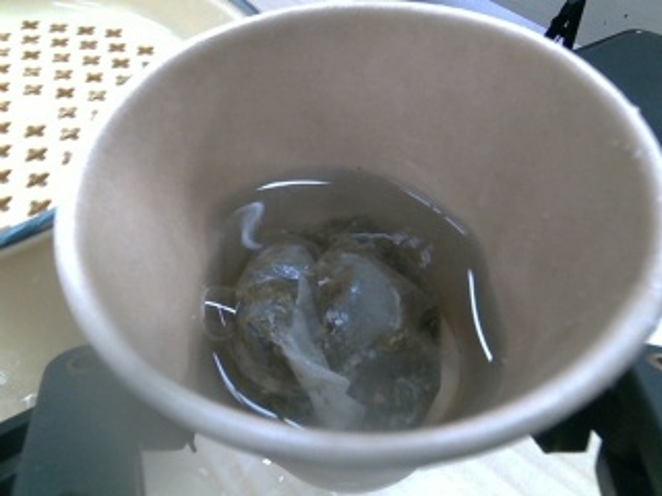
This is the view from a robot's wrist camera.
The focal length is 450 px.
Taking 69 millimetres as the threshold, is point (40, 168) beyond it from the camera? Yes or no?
Yes.
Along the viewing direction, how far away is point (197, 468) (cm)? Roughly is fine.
18 centimetres.
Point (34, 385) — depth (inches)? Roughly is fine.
8 inches.
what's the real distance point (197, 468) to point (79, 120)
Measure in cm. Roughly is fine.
14 centimetres.
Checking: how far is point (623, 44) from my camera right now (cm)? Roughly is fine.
95 centimetres.
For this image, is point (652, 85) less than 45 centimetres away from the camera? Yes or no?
No.
